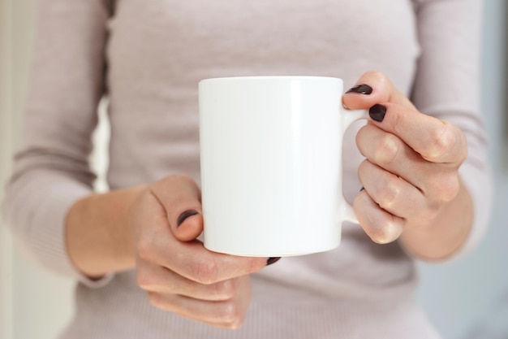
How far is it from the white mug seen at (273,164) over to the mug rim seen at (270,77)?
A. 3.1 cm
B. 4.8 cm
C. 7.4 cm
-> B
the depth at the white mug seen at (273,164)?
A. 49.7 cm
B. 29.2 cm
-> A
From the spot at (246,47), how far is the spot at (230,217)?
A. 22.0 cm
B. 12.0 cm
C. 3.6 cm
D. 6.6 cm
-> A
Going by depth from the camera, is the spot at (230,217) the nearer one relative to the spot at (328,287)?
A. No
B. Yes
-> B
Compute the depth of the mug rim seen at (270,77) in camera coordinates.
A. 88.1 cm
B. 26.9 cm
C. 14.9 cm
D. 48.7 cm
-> D
